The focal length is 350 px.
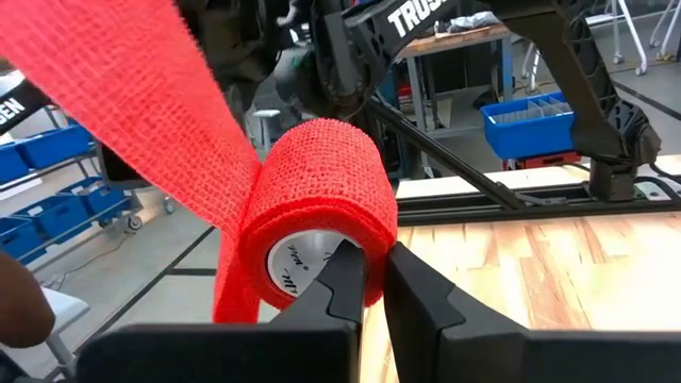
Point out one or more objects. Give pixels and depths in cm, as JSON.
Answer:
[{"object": "red bandage roll", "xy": [318, 202], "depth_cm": 8.9}]

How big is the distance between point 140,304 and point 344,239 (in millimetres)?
2428

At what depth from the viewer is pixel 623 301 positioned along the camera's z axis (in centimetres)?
37.8

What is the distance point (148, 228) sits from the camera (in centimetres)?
309.7

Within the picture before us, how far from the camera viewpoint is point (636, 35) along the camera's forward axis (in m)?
3.608

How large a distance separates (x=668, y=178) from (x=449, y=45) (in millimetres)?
1782

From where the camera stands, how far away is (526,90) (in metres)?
3.479

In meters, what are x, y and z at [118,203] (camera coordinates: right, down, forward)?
(-1.989, 0.090, 3.030)

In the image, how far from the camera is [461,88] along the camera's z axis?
3.341m

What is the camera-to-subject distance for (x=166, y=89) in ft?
0.302

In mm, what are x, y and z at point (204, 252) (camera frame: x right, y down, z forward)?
(-987, 424, 2460)

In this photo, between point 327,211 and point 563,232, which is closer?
point 327,211

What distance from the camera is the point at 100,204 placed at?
2899mm

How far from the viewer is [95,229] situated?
9.929 ft

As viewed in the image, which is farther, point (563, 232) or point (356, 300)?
point (563, 232)

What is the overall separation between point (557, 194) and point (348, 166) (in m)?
0.584

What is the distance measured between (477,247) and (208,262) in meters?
2.164

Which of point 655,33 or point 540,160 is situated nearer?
point 540,160
